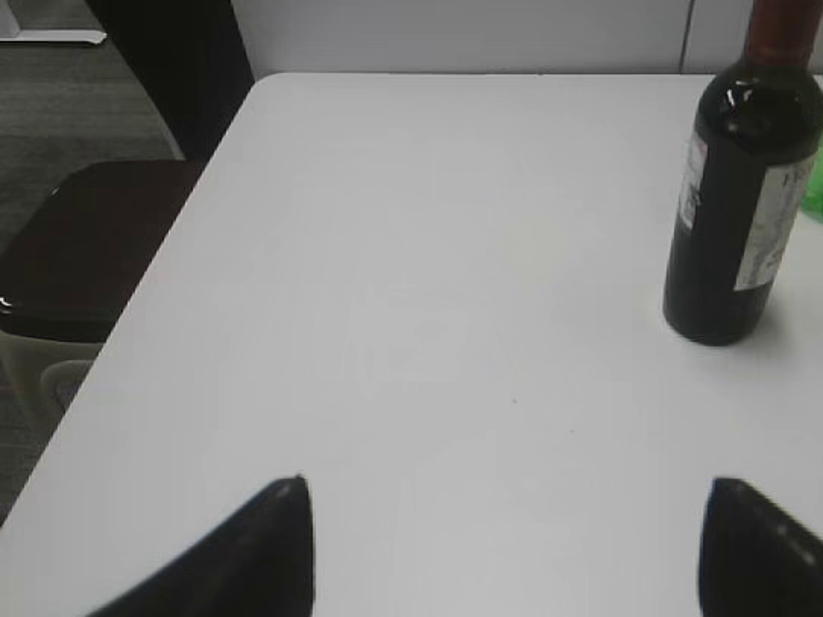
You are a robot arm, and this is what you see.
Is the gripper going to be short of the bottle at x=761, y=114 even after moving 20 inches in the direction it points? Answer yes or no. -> No.
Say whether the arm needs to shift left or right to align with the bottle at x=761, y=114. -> right
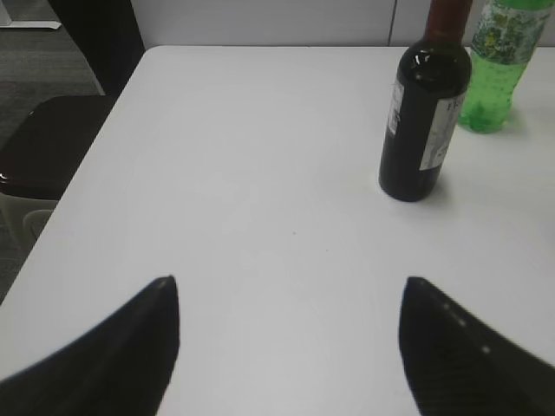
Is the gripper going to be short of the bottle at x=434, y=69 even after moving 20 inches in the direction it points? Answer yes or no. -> No.
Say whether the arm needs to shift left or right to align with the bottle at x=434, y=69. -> right
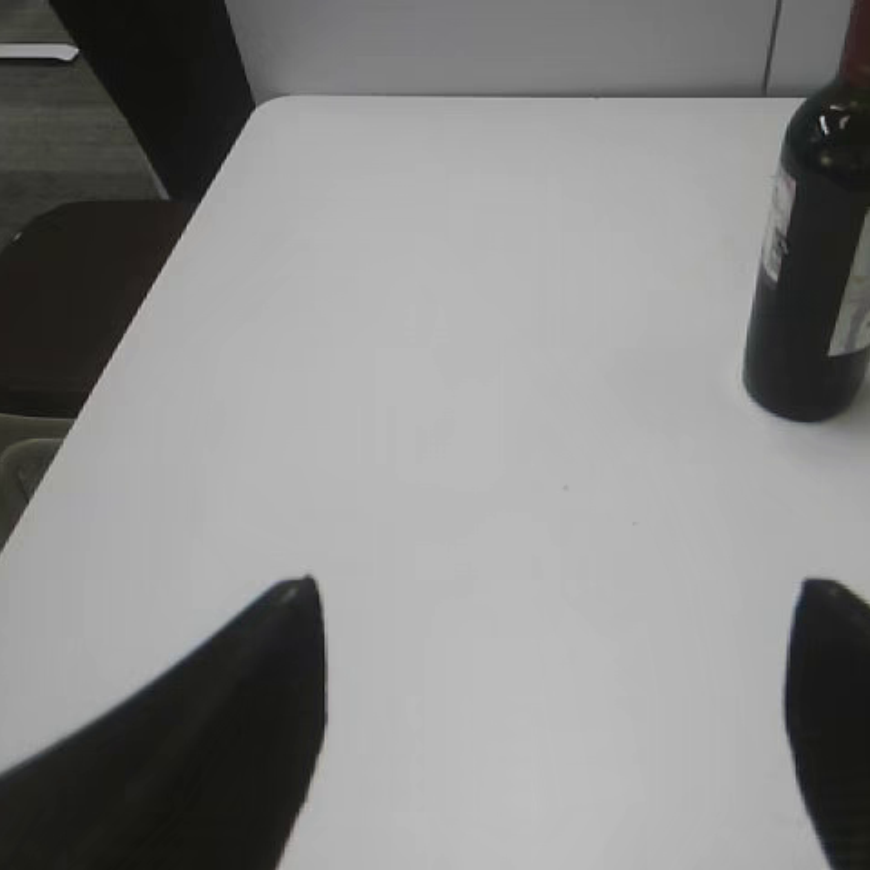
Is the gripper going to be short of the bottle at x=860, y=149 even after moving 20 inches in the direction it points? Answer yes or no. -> No.
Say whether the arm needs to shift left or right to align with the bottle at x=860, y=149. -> right
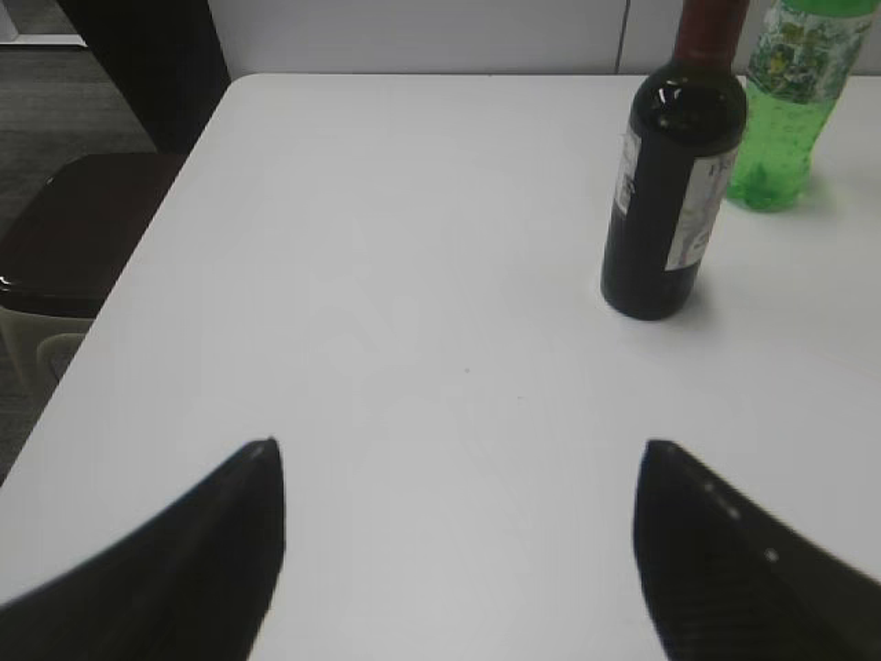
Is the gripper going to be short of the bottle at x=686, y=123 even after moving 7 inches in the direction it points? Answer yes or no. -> Yes.
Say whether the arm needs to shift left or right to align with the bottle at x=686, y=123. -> right
